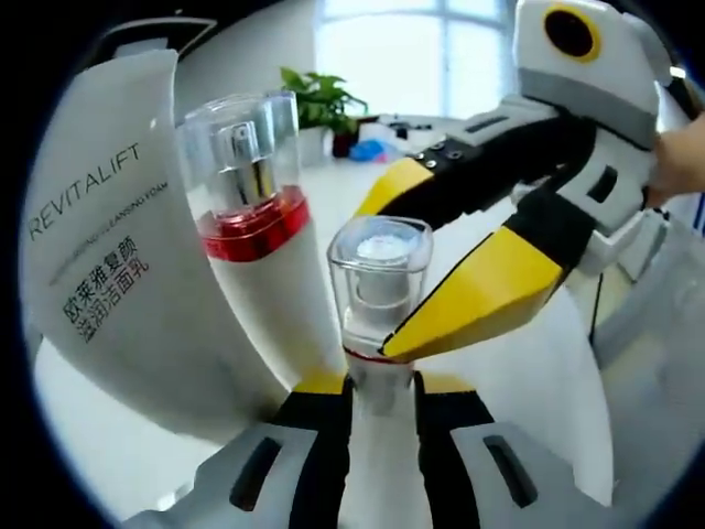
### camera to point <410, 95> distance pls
About 155.7 cm

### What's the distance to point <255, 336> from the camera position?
About 8.2 cm

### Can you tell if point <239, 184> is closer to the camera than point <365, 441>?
Yes

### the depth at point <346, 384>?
About 9.1 cm

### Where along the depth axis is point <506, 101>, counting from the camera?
About 8.7 cm

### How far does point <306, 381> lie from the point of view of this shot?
About 9.0 cm

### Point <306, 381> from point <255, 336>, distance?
About 3.0 cm

